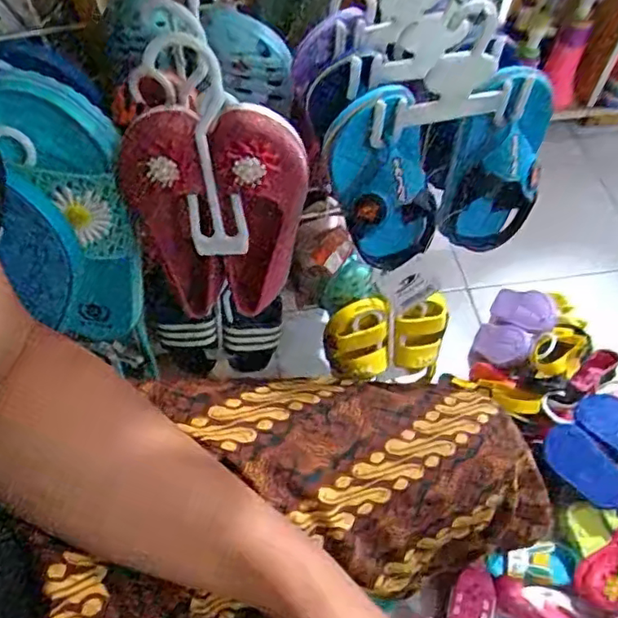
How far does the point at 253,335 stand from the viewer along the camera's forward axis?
0.740m

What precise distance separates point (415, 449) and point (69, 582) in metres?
0.245

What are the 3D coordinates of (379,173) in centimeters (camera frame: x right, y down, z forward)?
(4.7, -9.1, 40.6)

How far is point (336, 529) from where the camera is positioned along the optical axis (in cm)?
40.2

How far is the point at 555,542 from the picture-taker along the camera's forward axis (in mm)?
900

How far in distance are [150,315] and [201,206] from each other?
0.317 m

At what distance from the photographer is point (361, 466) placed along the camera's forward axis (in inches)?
16.72

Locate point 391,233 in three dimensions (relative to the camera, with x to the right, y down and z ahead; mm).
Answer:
(60, -55, 438)

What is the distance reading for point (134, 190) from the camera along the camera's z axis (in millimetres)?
431

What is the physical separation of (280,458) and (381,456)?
2.99 inches

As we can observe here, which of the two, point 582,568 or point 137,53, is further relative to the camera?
point 582,568

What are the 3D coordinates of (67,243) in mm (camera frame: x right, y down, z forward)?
(-162, -44, 404)

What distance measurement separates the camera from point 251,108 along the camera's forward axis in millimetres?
393

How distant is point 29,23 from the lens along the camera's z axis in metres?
0.489

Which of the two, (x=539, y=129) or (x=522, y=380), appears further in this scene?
(x=522, y=380)

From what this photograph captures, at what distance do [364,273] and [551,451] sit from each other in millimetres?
474

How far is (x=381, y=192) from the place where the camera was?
1.331ft

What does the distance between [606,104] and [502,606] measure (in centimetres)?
115.5

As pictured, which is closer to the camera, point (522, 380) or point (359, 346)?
point (359, 346)

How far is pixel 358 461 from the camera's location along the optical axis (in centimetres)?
42.6

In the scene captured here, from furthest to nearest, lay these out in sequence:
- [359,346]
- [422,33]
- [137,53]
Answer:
[359,346]
[137,53]
[422,33]

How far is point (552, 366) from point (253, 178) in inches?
27.58

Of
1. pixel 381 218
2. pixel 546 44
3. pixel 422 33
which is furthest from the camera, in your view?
pixel 546 44
